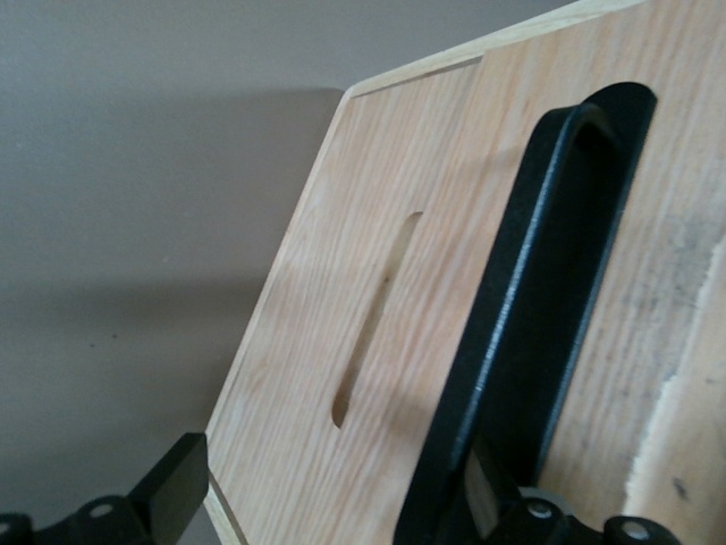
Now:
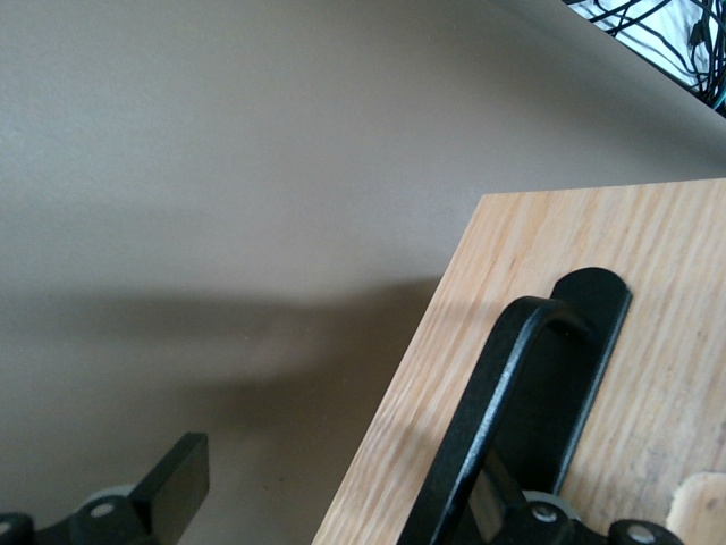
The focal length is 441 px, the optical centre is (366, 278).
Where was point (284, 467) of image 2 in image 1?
[112, 324]
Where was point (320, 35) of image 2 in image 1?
out of view
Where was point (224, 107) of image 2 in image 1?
out of view
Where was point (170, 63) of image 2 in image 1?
out of view
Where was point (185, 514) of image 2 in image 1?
on the gripper
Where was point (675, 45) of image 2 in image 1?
out of view
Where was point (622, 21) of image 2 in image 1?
out of view
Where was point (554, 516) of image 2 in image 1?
on the gripper
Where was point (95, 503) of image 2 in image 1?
on the gripper
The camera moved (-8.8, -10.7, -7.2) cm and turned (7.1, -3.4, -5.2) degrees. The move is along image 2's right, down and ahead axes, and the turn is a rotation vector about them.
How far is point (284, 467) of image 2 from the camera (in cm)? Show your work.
Match in image 1: (112, 324)
Lens distortion: small
Corrected for the turn = (112, 324) rotated by (-7.1, 3.4, 5.2) degrees = (136, 356)
Parallax in x = 136 − 284 = -148 px
Pixels from centre = 136 − 366 = -230 px
Depth = (focal length × move right − pixels from centre × move ahead) / parallax = (441 × (-8.8) − (-230) × (-7.2)) / (-148) = (-3880.8 − 1656) / (-148) = -5536.8 / (-148) = 37.4 cm
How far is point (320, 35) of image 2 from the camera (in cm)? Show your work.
Match in image 1: out of view, so can't triangulate
Depth by eye ≈ 33.8 cm
